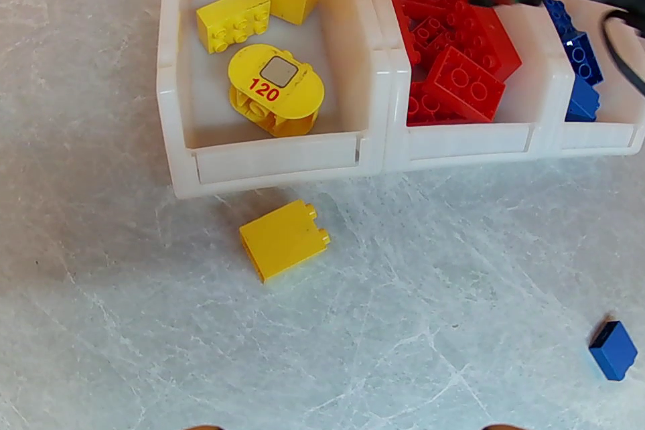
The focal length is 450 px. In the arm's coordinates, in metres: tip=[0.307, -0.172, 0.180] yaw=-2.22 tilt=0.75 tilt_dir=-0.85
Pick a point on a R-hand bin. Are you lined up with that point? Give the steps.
R-hand bin: at (597, 140)
Where the gripper would land if it went straight down: (265, 370)
Offset right in the picture: about 0.238 m
Offset up in the picture: about 0.154 m
Picture right, in the arm's axes = (cos(yaw), sin(yaw)) = (cos(-2.22), sin(-2.22)) = (-0.605, -0.797)
Picture up, in the arm's axes = (-sin(yaw), cos(yaw)) = (0.797, -0.605)
Move = offset right * picture right + offset up * picture up = 0.238 * (-0.605, -0.797) + 0.154 * (0.797, -0.605) = (-0.021, -0.283) m
New position = tip + move = (0.307, -0.172) + (-0.021, -0.283) = (0.286, -0.455) m
Length of the move = sqrt((-0.021)^2 + (-0.283)^2) = 0.284 m
Lined up (within 0.02 m)? 0.284 >= 0.02, so no
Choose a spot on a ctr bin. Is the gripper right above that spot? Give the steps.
Ctr bin: at (465, 144)
Where the gripper would land if it went straight down: (265, 370)
Offset right in the picture: about 0.115 m
Offset up in the picture: about 0.133 m
Picture right, in the arm's axes = (cos(yaw), sin(yaw)) = (cos(-2.22), sin(-2.22)) = (-0.605, -0.797)
Picture up, in the arm's axes = (-sin(yaw), cos(yaw)) = (0.797, -0.605)
Move = offset right * picture right + offset up * picture up = 0.115 * (-0.605, -0.797) + 0.133 * (0.797, -0.605) = (0.036, -0.172) m
New position = tip + move = (0.307, -0.172) + (0.036, -0.172) = (0.343, -0.344) m
Length of the move = sqrt(0.036^2 + (-0.172)^2) = 0.176 m
Lined up (within 0.02 m)? 0.176 >= 0.02, so no
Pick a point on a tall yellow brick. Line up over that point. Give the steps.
Tall yellow brick: at (285, 240)
Where the gripper would land if it went straight down: (265, 370)
Offset right in the picture: about 0.008 m
Offset up in the picture: about 0.072 m
Picture right, in the arm's axes = (cos(yaw), sin(yaw)) = (cos(-2.22), sin(-2.22)) = (-0.605, -0.797)
Picture up, in the arm's axes = (-sin(yaw), cos(yaw)) = (0.797, -0.605)
Move = offset right * picture right + offset up * picture up = 0.008 * (-0.605, -0.797) + 0.072 * (0.797, -0.605) = (0.053, -0.050) m
New position = tip + move = (0.307, -0.172) + (0.053, -0.050) = (0.360, -0.222) m
Length of the move = sqrt(0.053^2 + (-0.050)^2) = 0.073 m
Already lined up (within 0.02 m)? 0.073 >= 0.02, so no
